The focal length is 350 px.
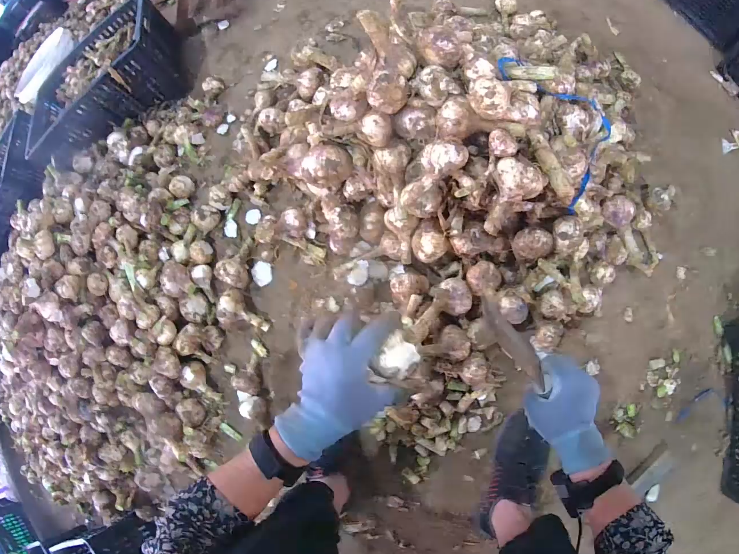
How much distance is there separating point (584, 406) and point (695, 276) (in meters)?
0.501

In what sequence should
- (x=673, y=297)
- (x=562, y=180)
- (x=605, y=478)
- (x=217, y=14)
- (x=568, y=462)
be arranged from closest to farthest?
(x=605, y=478), (x=568, y=462), (x=562, y=180), (x=673, y=297), (x=217, y=14)

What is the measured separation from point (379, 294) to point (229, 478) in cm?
36.8

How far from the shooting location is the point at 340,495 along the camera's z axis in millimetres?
474

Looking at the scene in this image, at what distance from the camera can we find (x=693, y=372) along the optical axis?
1.556 feet

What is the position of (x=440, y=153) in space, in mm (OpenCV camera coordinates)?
(80, -141, 376)

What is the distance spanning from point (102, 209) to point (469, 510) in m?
0.926

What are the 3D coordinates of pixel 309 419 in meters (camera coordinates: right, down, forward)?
(-0.058, 0.136, 0.315)

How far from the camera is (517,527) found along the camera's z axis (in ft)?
1.290

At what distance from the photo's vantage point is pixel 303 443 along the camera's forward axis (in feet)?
0.993

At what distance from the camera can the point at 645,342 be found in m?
0.498

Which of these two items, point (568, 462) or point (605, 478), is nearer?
point (605, 478)

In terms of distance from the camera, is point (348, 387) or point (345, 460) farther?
point (345, 460)

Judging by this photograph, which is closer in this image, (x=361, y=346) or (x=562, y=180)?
(x=361, y=346)

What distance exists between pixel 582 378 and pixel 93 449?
90.8 cm

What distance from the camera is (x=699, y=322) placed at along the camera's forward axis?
0.481 meters

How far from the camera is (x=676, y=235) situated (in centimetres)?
51.1

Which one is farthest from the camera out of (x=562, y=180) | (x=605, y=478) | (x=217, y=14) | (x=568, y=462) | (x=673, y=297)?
(x=217, y=14)

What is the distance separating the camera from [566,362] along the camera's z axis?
331 millimetres

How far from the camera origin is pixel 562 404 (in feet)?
1.033

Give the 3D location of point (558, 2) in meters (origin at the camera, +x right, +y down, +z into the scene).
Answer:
(0.478, -0.711, 0.600)

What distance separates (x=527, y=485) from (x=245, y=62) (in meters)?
1.019

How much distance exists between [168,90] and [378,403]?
867 mm
